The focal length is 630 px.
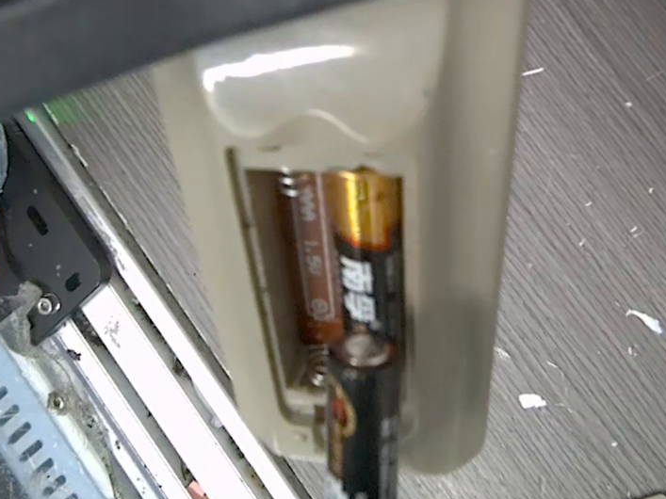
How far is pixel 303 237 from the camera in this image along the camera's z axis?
0.324 feet

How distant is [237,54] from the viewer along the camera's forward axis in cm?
7.0

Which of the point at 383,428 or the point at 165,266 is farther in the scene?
the point at 165,266

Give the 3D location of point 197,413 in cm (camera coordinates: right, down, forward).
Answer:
(-6.9, 7.6, 33.6)

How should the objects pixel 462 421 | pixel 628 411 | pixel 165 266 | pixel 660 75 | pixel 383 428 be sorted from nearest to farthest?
pixel 383 428, pixel 462 421, pixel 660 75, pixel 628 411, pixel 165 266

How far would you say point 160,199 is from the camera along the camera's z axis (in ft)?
1.062

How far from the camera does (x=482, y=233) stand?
0.085m

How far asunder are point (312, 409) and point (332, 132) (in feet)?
0.184

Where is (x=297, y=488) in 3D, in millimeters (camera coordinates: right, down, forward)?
(-18, 111, 334)

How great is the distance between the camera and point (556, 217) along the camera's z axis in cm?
27.7

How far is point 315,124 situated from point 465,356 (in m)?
0.046

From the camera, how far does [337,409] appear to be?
3.30 inches

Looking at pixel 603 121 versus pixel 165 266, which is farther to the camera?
pixel 165 266

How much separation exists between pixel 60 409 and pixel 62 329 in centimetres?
3.8

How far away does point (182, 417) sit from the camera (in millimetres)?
338

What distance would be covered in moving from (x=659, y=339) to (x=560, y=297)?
4.5cm

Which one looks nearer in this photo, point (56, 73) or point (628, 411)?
point (56, 73)

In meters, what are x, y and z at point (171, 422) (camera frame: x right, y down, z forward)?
(-0.082, 0.081, 0.340)

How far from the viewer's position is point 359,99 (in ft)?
0.232

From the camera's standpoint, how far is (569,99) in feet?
0.877

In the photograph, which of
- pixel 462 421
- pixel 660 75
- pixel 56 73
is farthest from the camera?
pixel 660 75

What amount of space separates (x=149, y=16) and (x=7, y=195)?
0.317 meters

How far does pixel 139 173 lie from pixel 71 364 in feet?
0.335
